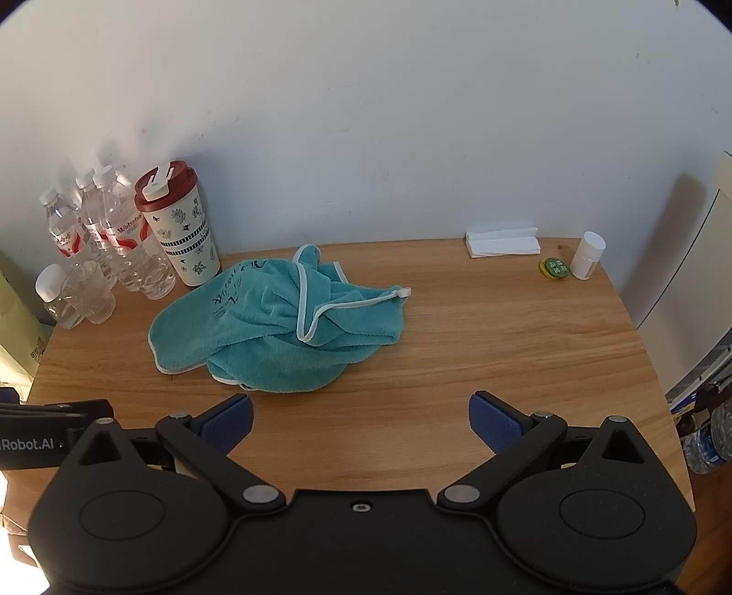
pixel column 225, row 255 depth from viewpoint: 19.5 inches.
pixel column 489, row 50 observed depth: 10.6 inches.
measured depth of pixel column 498, row 203: 17.2 inches.
